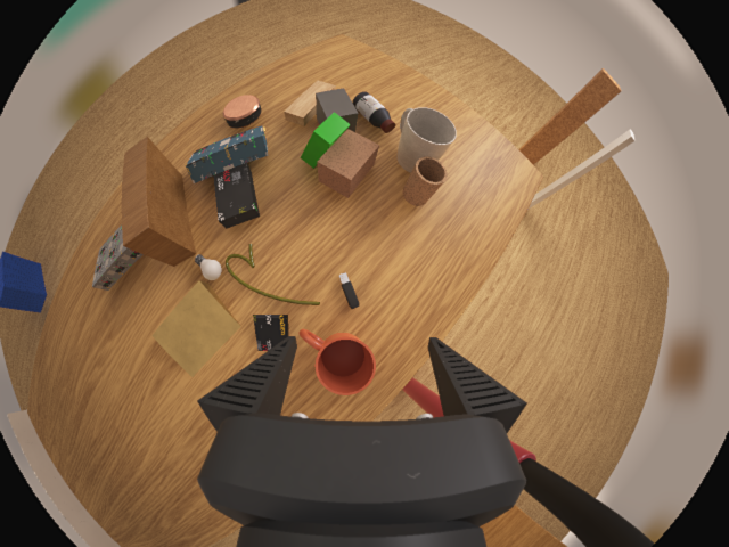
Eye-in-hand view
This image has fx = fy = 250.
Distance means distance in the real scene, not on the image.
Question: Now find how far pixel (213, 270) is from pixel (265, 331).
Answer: 13 centimeters.

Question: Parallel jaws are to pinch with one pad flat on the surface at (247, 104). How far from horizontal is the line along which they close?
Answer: 89 deg.

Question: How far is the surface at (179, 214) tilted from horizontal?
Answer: 90 deg.

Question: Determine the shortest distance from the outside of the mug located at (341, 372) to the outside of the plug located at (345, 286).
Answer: 4 centimeters.

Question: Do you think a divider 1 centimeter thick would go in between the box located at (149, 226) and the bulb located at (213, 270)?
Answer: Yes.

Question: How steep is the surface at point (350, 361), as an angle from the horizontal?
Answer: 0 deg.

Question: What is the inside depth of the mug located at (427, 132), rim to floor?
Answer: 10 centimeters.

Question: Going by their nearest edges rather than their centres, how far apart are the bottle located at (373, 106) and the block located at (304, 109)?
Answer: 6 centimeters.

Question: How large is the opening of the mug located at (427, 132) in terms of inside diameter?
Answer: 9 centimeters.

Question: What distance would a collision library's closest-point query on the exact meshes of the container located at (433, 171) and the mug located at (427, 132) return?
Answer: 1 centimeter.

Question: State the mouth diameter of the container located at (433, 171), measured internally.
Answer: 5 centimeters.

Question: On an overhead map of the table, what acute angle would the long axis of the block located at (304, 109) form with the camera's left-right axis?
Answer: 64 deg.

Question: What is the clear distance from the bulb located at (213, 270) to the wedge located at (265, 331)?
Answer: 9 centimeters.

